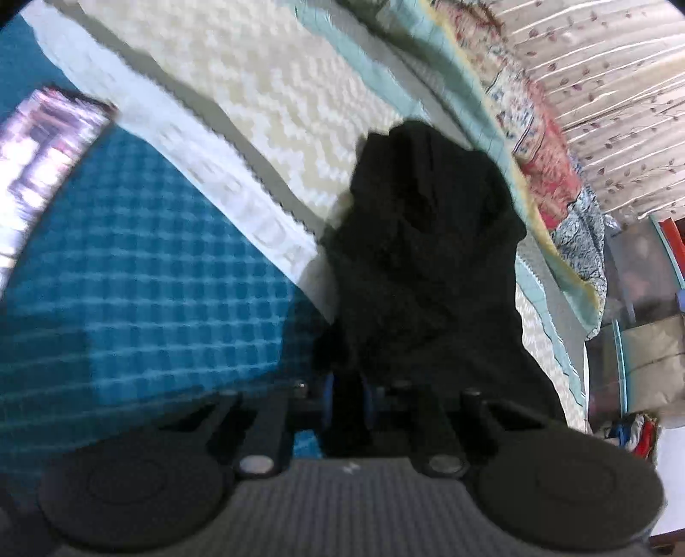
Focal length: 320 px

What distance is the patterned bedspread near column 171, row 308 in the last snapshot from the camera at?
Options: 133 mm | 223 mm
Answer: 133 mm
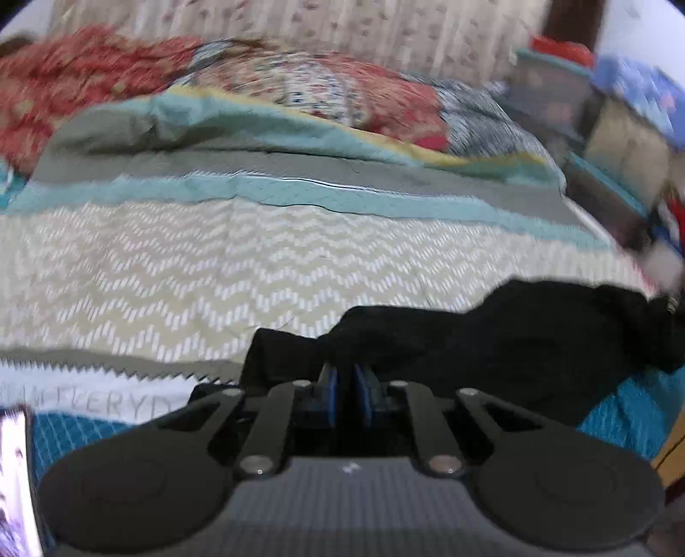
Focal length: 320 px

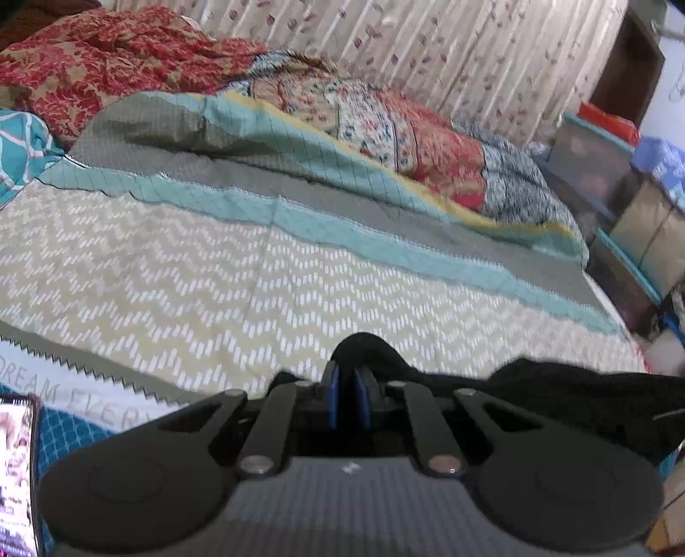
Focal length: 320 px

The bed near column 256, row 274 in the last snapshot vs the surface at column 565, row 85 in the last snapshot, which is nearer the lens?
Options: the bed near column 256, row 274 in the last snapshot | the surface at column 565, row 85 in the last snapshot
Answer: the bed near column 256, row 274 in the last snapshot
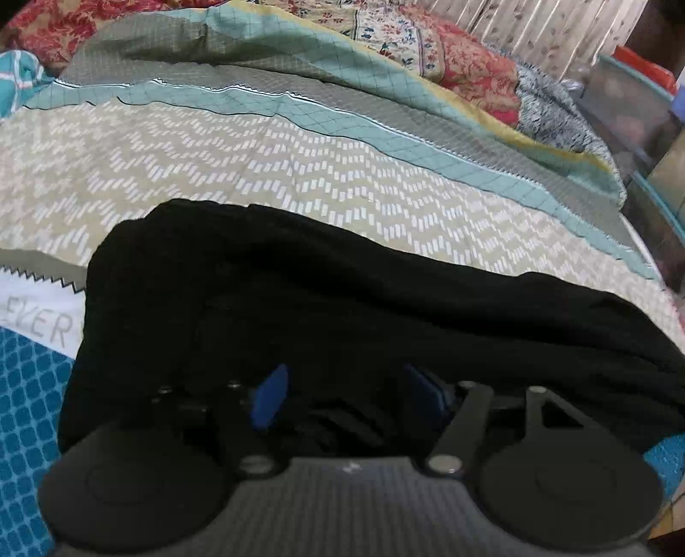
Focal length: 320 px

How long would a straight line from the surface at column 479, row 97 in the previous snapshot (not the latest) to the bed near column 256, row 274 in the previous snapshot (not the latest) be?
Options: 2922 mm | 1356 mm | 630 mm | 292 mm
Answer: 1356 mm
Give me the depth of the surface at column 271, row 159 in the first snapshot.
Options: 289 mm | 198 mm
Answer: 198 mm
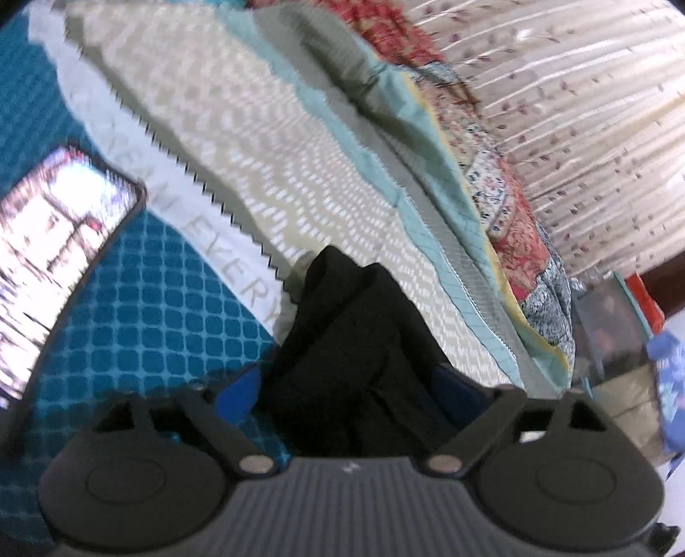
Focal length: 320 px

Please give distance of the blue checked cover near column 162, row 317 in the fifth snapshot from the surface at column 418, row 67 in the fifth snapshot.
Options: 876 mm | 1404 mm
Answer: 876 mm
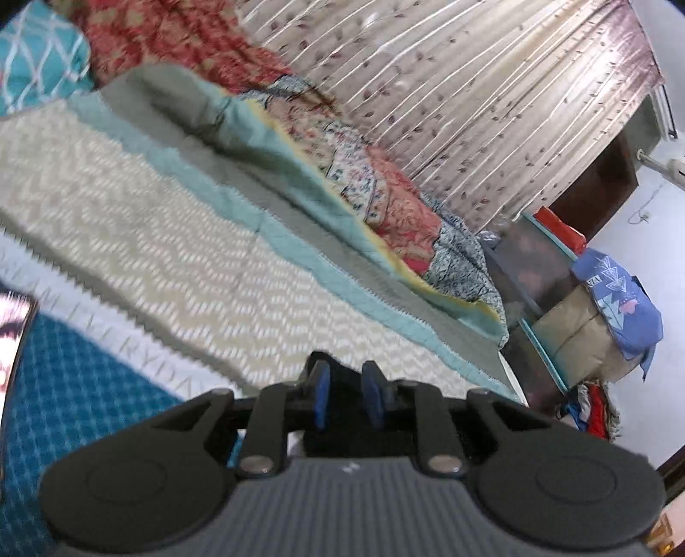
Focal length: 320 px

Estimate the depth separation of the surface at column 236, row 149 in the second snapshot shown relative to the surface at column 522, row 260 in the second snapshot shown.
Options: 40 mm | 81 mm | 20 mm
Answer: 81 mm
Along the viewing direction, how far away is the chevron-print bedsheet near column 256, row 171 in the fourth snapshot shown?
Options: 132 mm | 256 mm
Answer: 256 mm
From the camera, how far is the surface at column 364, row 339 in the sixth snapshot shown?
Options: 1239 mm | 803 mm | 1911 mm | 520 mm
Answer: 520 mm
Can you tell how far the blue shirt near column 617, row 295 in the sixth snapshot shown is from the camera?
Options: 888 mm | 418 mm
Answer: 888 mm
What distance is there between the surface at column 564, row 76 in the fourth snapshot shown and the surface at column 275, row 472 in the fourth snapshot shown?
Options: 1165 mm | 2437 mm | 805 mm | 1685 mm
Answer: 1685 mm
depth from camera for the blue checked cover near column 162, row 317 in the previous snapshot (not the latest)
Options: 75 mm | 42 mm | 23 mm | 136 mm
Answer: 136 mm
